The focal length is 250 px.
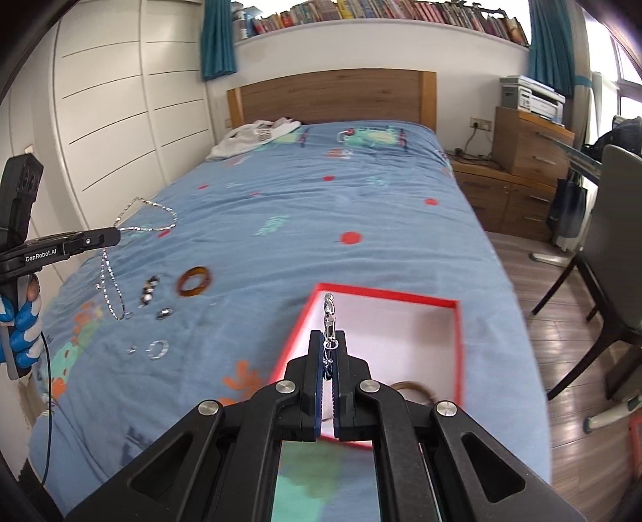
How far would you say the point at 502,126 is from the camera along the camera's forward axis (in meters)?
1.11

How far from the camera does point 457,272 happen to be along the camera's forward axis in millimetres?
404

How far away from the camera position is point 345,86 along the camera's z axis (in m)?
1.33

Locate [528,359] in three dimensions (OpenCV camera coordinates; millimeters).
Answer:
(302, 129, 263)

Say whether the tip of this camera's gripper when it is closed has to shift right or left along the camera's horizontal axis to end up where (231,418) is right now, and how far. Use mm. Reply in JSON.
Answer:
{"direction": "left", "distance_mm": 30}

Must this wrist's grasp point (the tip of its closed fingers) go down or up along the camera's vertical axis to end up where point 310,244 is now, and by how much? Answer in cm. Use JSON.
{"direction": "up", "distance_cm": 9.8}

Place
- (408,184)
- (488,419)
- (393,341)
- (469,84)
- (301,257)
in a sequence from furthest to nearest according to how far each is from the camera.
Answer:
(469,84)
(408,184)
(301,257)
(393,341)
(488,419)

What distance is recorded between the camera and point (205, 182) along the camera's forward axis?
0.97 meters

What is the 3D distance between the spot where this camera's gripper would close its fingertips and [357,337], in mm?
209

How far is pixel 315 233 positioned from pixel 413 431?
512mm

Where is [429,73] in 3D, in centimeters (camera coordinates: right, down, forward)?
(66.8, -130.0, 110.9)

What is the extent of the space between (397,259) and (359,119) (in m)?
1.46

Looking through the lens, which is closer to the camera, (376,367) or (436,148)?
(376,367)

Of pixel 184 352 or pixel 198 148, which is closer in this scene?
pixel 184 352

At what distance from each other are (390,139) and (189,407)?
1.34m

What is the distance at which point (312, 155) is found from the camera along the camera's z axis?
1.07 metres

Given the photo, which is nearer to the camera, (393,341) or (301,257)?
(393,341)

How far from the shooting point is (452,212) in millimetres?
604

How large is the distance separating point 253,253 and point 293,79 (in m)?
1.61

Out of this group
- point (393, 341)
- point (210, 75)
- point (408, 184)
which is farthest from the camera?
point (210, 75)

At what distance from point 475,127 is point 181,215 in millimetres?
1853

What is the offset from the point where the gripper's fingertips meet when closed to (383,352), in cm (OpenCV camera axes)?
(7.3, 6.6, 17.6)

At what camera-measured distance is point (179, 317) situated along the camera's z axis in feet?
1.23

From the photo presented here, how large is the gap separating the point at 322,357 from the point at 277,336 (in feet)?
0.85

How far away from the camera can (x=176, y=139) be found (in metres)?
1.41

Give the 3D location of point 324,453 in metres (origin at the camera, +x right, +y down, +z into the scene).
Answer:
(-0.003, 0.189, 0.211)

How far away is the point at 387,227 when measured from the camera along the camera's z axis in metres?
0.54
